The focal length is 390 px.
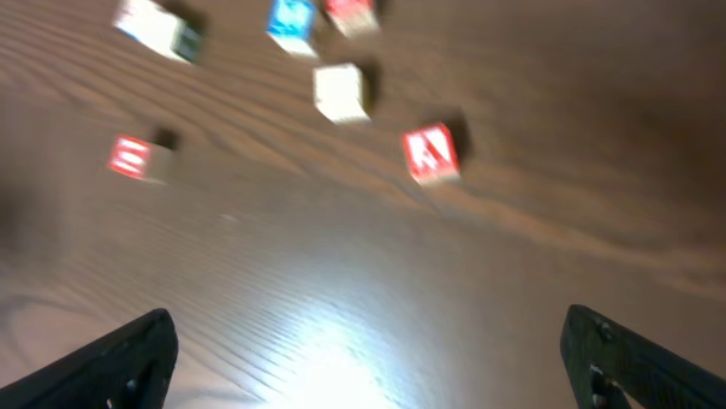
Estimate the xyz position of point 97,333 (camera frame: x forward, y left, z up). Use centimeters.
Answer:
(35.0, 24.0, -11.7)

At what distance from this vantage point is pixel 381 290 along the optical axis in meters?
0.288

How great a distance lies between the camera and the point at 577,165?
0.261 metres

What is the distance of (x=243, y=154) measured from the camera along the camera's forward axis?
1.064 feet

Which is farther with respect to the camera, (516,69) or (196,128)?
(196,128)

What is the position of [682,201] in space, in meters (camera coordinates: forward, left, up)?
(0.244, -0.201, 0.002)

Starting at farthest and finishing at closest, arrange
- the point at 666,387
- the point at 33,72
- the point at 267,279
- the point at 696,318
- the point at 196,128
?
the point at 33,72
the point at 196,128
the point at 267,279
the point at 696,318
the point at 666,387

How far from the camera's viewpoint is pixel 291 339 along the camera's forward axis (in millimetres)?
303

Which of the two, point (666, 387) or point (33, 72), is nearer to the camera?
point (666, 387)

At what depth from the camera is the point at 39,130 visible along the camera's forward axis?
1.260ft

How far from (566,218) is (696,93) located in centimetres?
11.2

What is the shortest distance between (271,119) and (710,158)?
1.005ft

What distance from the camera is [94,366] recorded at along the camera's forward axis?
6.9 cm

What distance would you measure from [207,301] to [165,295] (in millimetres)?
42

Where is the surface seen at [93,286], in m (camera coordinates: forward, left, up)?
(0.355, 0.248, -0.076)

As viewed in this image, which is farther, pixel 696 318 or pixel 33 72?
pixel 33 72

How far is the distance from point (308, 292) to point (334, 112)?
138 millimetres

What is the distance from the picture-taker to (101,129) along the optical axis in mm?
364

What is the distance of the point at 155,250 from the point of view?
0.340 metres

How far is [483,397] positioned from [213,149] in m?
0.283

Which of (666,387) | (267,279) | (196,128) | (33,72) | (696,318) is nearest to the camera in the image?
(666,387)

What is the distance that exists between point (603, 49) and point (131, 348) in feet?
1.015

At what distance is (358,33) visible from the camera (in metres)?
0.306
